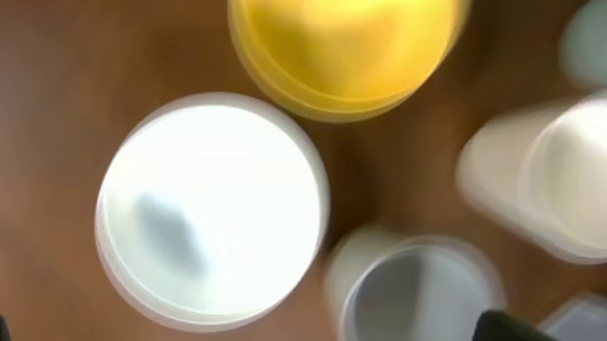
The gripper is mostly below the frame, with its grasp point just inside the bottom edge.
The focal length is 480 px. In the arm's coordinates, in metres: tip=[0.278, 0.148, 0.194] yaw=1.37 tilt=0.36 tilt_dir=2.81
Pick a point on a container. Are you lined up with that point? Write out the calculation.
Container: pixel (212, 202)
Going straight down, the gripper lands at: (230, 191)
Error right in the image ≈ -0.011 m
Error up in the image ≈ -0.007 m
Image right, in the arm's axes = (cos(yaw), sin(yaw)) = (cos(1.37), sin(1.37)) = (0.199, 0.980)
Image up, in the arm's axes = (-sin(yaw), cos(yaw)) = (-0.980, 0.199)
Move = error right × image right + error up × image up = -0.011 × (0.199, 0.980) + (-0.007) × (-0.980, 0.199) = (0.005, -0.012) m
Target = tip + move = (0.278, 0.148) + (0.005, -0.012) = (0.283, 0.136) m
Length of the move = √(0.005² + (-0.012)²) = 0.013 m
Lined up (within 0.02 m)? 0.013 < 0.02, so yes
